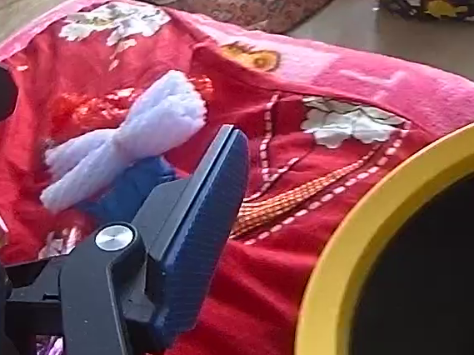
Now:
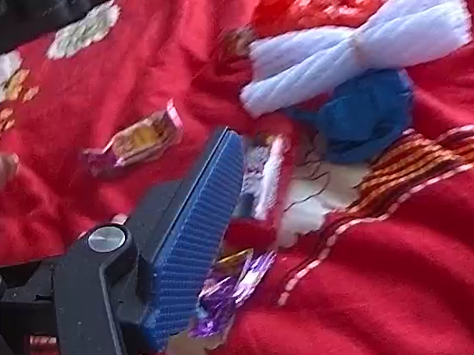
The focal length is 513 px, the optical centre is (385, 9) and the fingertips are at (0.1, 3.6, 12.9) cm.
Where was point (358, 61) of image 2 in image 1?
[122, 155]
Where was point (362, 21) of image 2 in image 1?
[123, 120]
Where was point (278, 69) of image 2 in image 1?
[65, 172]
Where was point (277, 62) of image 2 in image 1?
[66, 166]
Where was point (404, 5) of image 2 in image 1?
[147, 102]
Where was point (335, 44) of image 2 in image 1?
[102, 144]
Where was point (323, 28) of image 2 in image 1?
[96, 131]
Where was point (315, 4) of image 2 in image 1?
[93, 110]
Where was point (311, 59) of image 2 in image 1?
[85, 160]
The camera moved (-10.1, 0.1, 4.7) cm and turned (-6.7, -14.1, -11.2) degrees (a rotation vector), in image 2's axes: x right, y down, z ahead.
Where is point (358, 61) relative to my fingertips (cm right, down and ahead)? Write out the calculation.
In image 1: (122, 155)
Lens distortion: too large to triangulate
Depth ≈ 32.2 cm
Right of the camera = (x - centre x) * depth / focal length = (358 - 385) * 32.2 / 513 = -1.7 cm
Down from the camera = (y - centre y) * depth / focal length = (61 - 9) * 32.2 / 513 = 3.3 cm
From the fingertips = (right, down, depth) - fingertips = (-1.7, 3.3, 32.2) - (0.1, 3.6, 12.9) = (-1.8, -0.3, 19.3) cm
Would closing now pinch that exact spot? no
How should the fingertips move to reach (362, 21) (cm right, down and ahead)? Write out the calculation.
In image 1: (123, 120)
Lens distortion: too large to triangulate
Depth ≈ 37.6 cm
Right of the camera = (x - centre x) * depth / focal length = (362 - 385) * 37.6 / 513 = -1.7 cm
Down from the camera = (y - centre y) * depth / focal length = (21 - 9) * 37.6 / 513 = 0.9 cm
From the fingertips = (right, down, depth) - fingertips = (-1.7, 0.9, 37.6) - (0.1, 3.6, 12.9) = (-1.8, -2.7, 24.7) cm
Would closing now pinch that exact spot? no
